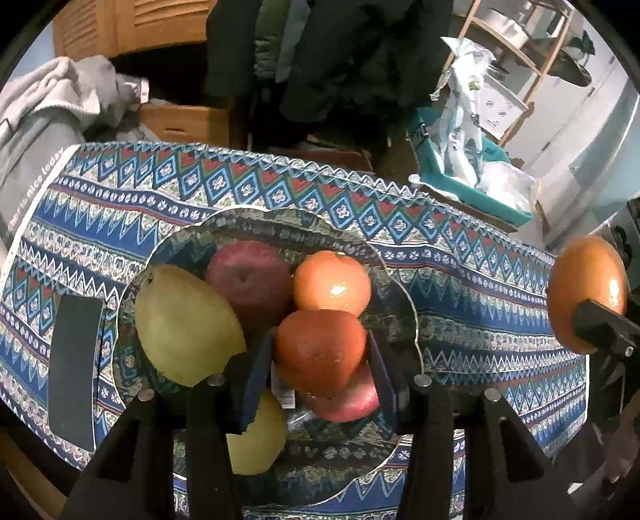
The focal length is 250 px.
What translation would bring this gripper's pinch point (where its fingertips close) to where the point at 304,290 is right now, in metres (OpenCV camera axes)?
(-0.010, -0.020, 0.047)

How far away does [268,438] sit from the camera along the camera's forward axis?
0.128 meters

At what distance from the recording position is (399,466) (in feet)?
0.537

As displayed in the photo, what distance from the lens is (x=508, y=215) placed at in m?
0.440

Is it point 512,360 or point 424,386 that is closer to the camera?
point 424,386

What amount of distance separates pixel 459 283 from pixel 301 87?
0.391 meters

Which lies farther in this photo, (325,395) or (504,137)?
(504,137)

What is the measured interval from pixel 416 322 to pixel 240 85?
505 mm

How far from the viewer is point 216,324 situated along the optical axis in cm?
11.8

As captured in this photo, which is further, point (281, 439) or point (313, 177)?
point (313, 177)

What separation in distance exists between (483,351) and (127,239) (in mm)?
427

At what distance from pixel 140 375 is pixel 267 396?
12.5cm

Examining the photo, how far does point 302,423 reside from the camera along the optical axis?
0.182 meters

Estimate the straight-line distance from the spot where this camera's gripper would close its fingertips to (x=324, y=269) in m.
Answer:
0.063

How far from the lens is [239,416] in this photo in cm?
6.2

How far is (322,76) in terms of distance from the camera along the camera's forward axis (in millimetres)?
318

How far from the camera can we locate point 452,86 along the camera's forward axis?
309 millimetres

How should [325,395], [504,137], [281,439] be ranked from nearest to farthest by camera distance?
[325,395], [281,439], [504,137]

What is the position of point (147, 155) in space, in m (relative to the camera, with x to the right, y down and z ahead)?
(-0.215, -0.144, 0.229)

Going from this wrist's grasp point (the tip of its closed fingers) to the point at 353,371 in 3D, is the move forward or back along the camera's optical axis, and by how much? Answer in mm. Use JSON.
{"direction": "back", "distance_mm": 26}

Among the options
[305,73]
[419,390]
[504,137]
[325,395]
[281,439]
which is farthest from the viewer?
[504,137]

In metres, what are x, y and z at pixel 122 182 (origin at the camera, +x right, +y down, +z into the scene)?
(-0.240, -0.107, 0.214)

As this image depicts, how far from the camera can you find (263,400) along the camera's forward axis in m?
0.141

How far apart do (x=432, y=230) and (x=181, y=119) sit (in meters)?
0.708

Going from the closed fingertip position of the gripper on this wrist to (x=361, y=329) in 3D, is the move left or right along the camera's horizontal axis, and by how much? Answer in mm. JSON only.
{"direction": "right", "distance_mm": 20}

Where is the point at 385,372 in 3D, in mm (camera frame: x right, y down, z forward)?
(25, 38, 84)

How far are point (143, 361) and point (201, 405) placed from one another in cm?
16.5
